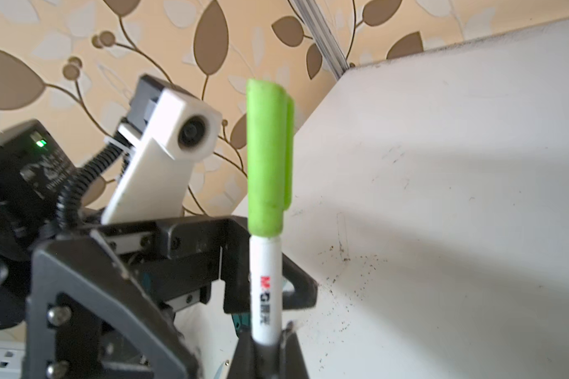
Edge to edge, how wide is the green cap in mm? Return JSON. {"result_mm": 13}
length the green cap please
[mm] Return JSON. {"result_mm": 40}
